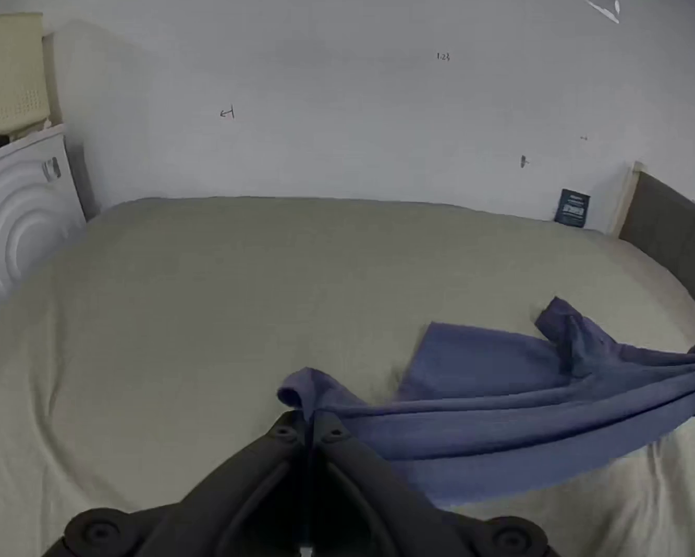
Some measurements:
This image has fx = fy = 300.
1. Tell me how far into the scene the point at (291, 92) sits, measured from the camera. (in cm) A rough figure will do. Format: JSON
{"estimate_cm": 75}
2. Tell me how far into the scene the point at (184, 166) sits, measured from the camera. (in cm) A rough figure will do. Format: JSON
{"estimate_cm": 85}
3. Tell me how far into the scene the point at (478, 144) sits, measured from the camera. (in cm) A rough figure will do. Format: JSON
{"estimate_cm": 85}
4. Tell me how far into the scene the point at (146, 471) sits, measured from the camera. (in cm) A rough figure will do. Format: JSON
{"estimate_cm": 20}
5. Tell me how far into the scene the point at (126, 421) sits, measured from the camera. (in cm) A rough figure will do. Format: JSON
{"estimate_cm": 24}
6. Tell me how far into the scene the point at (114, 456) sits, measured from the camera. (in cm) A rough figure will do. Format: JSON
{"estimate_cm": 20}
